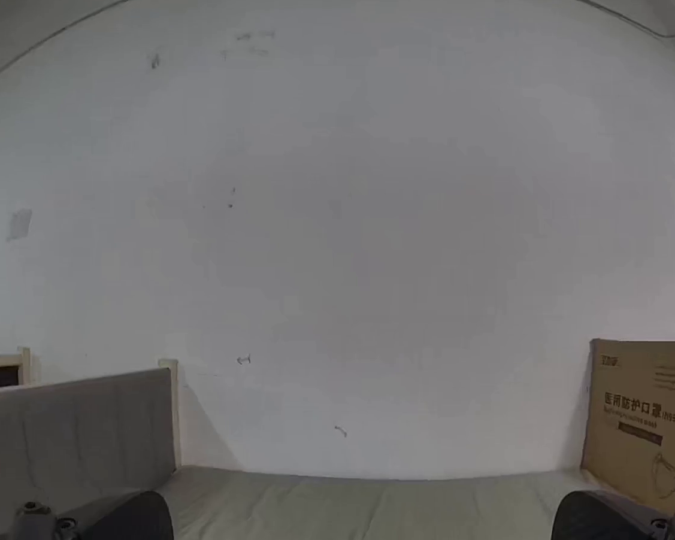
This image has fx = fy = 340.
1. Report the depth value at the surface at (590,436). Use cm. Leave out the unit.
90.3
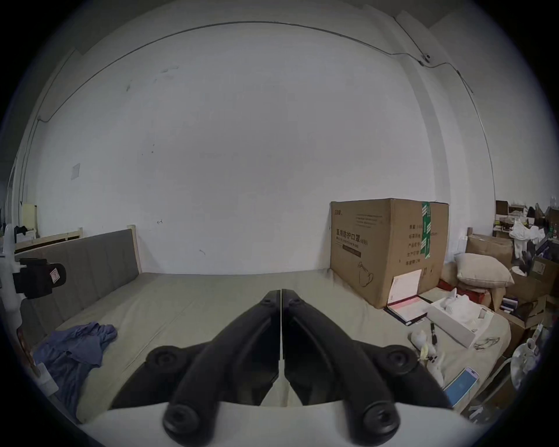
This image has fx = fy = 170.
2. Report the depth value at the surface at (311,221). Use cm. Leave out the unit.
114.7
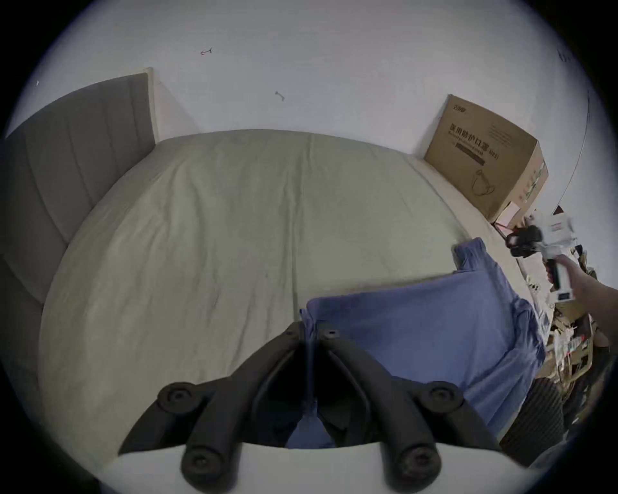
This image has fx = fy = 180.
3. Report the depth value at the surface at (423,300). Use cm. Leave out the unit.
22.2
